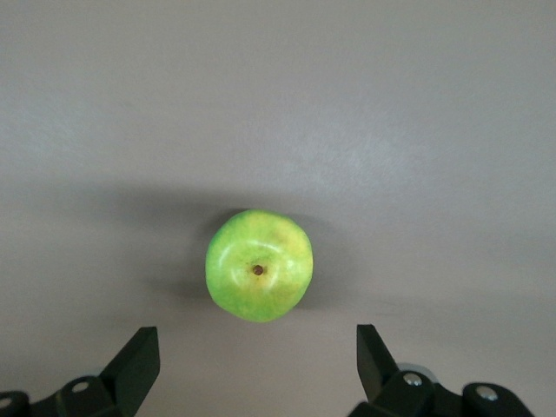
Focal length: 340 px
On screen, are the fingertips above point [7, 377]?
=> Yes.
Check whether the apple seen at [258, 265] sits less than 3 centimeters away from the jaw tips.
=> No.
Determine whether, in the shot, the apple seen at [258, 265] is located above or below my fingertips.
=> Above.
